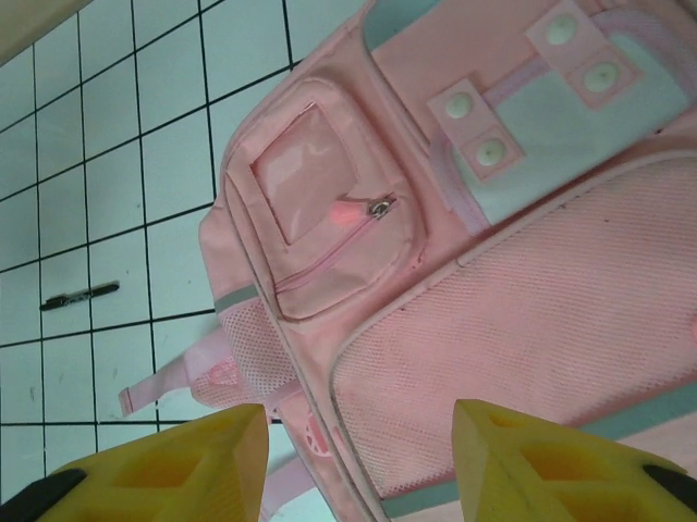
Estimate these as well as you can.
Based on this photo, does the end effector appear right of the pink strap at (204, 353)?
yes
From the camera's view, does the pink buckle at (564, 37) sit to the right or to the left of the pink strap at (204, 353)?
right
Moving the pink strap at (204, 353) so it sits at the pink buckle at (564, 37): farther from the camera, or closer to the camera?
closer
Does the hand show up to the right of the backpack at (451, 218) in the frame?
no
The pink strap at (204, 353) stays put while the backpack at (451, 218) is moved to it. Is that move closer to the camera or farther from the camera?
farther
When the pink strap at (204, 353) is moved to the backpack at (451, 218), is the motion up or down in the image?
up
